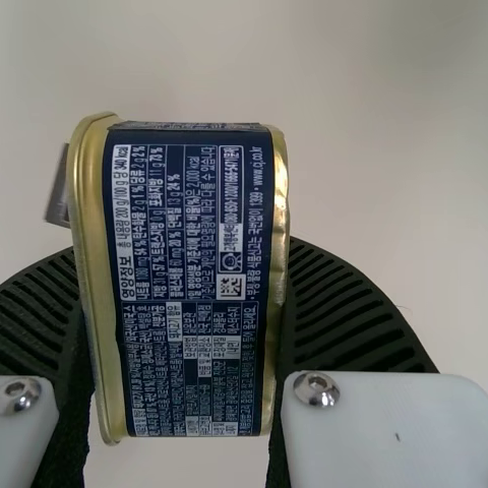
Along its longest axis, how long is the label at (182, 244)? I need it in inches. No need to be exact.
3
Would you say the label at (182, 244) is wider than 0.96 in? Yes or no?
yes
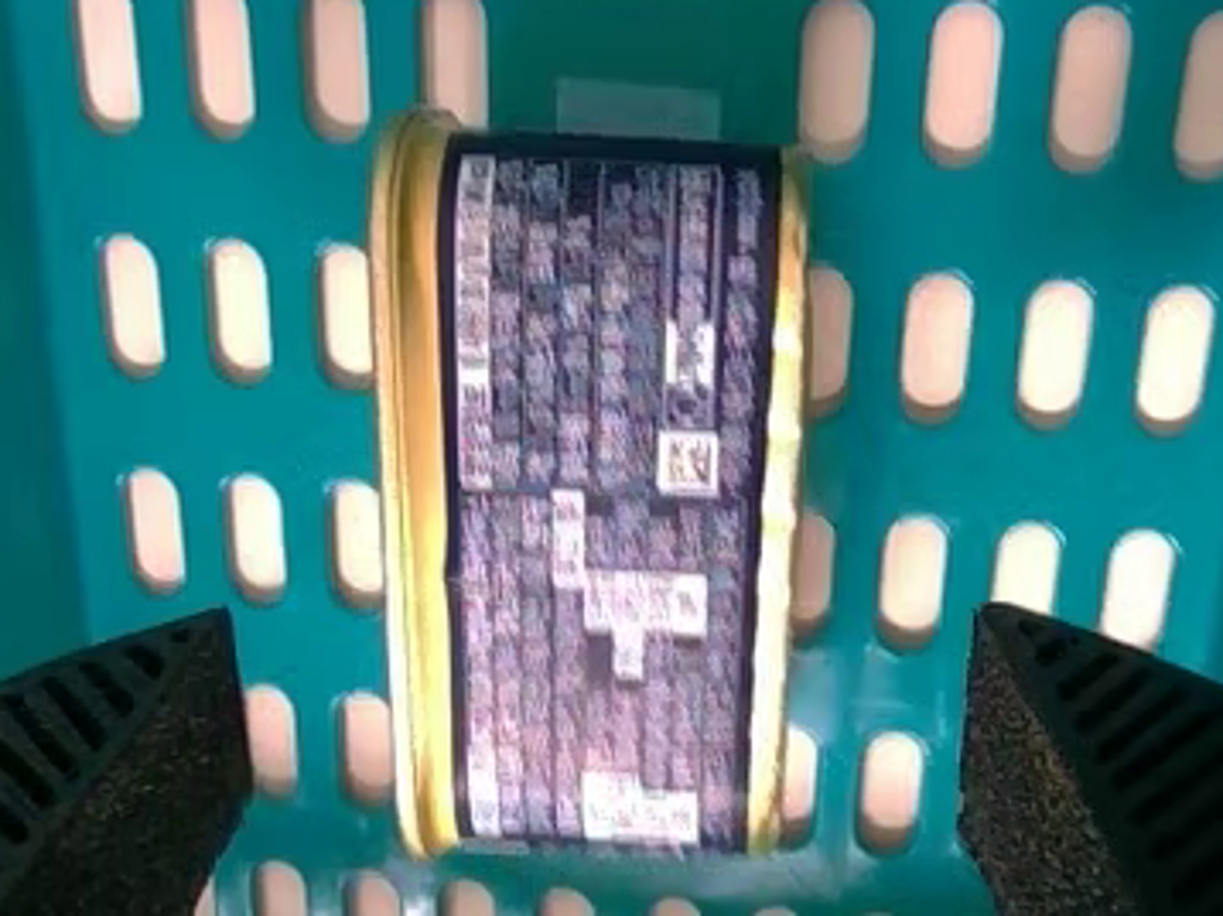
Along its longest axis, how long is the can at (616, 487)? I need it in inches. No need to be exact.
3
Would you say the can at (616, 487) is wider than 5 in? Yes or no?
no
